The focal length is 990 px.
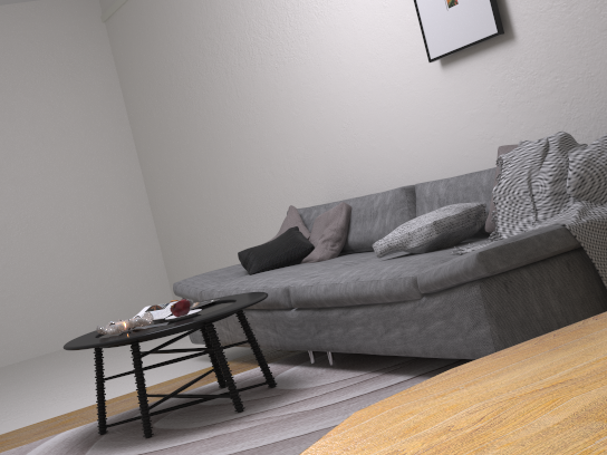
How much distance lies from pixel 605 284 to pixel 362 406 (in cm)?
100

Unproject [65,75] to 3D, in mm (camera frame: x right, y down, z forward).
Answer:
(-2246, -1435, 9191)

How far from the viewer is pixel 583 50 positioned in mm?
4357

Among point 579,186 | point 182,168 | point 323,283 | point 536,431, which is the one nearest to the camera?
point 536,431

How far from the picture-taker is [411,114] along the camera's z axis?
5537 millimetres

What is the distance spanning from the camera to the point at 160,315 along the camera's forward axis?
455cm

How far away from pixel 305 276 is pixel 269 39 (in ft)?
7.69

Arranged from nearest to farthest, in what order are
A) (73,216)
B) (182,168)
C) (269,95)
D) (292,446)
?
(292,446), (269,95), (182,168), (73,216)

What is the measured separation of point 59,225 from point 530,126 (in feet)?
17.9

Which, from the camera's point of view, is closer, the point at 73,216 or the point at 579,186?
the point at 579,186

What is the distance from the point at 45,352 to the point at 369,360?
5052 millimetres

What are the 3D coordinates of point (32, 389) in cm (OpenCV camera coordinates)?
(-184, 110, 667)

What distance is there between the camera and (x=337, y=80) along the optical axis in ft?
20.0

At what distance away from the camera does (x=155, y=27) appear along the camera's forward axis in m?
8.37

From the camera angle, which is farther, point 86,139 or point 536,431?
point 86,139

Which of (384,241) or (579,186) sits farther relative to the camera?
(384,241)

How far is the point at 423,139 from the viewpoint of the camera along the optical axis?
5494mm

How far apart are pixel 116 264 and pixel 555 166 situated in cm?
601

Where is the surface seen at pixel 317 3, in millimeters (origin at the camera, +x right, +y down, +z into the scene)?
(85, -1388, 6101)

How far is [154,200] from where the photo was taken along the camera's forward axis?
30.6 ft

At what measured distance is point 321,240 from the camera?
18.3ft

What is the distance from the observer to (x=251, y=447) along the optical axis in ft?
11.5

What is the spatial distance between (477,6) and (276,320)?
5.98 feet
